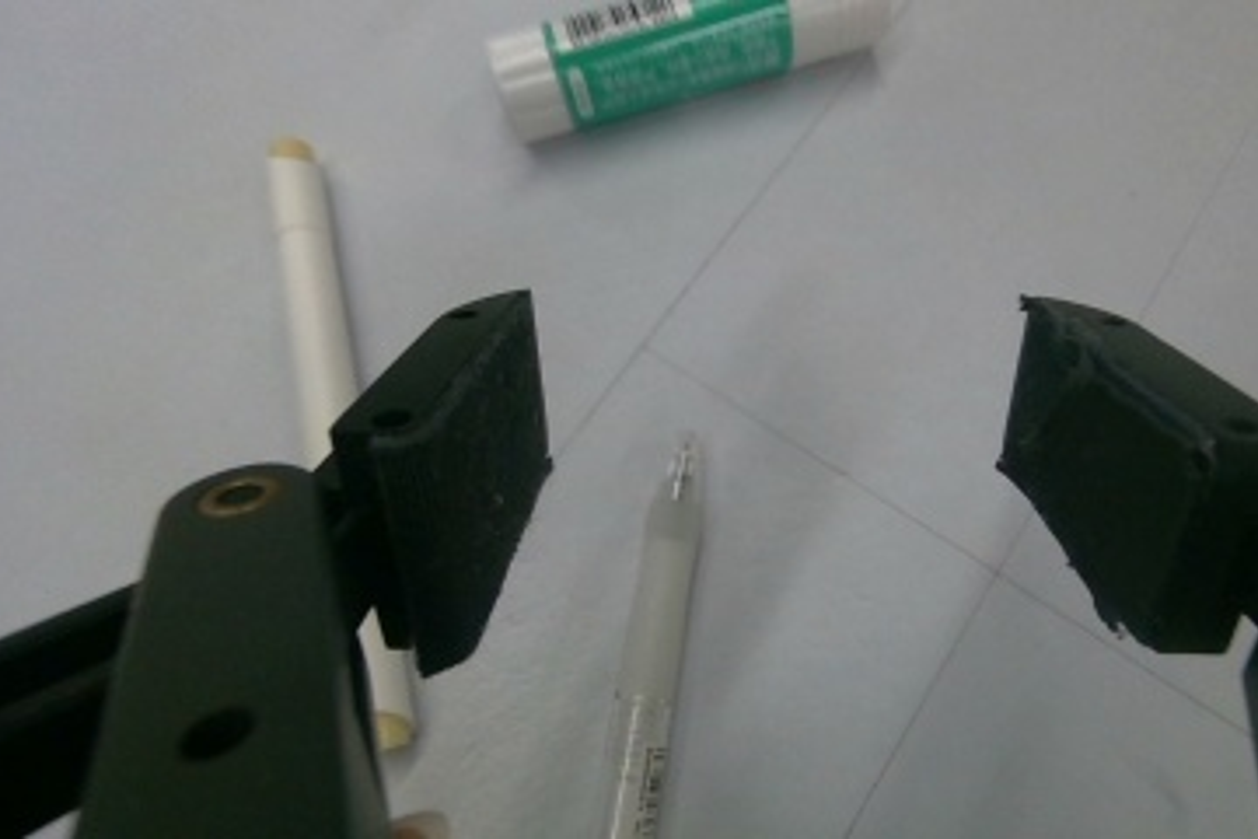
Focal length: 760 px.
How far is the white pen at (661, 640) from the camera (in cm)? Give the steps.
Real size ≈ 1.1 cm
Opposite edges: (628, 636), (683, 644)
Size in the image = √((683 - 628)² + (644 - 636)²) = 56 px
Distance from the camera = focal length × real size / size in the image = 760 × 1.1 / 56 = 14.9 cm
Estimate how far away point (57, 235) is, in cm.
19.2
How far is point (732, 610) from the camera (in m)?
0.159
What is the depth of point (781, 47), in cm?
18.3
